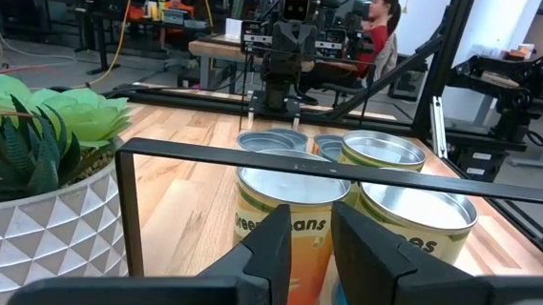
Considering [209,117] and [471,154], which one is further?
[471,154]

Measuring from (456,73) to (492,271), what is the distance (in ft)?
2.492

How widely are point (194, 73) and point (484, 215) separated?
2.786 meters

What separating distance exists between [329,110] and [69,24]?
15.324 feet

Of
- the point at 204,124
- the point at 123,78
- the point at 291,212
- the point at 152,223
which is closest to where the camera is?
the point at 291,212

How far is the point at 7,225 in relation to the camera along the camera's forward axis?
164 millimetres

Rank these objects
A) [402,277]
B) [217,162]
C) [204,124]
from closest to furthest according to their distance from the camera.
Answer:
[402,277]
[217,162]
[204,124]

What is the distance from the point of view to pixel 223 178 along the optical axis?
0.458m

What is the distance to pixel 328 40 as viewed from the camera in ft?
1.847

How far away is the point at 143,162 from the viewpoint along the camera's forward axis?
0.475 m

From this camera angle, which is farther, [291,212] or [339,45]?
[339,45]

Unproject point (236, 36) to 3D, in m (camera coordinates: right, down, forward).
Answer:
(-0.253, -0.838, 2.269)

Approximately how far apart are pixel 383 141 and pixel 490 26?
4536 mm

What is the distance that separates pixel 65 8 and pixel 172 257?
5064 mm

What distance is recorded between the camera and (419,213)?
173mm

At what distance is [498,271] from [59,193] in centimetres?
42.7

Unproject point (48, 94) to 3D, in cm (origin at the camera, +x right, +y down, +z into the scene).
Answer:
(-16.5, -4.3, 23.3)

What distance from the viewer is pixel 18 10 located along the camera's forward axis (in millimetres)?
4155

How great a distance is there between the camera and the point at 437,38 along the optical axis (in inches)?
28.26

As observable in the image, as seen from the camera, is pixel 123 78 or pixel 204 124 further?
pixel 123 78

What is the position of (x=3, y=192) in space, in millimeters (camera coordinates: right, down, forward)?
(-145, 22, 170)

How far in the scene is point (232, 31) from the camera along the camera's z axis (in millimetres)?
2306

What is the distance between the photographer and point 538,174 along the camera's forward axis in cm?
285.7
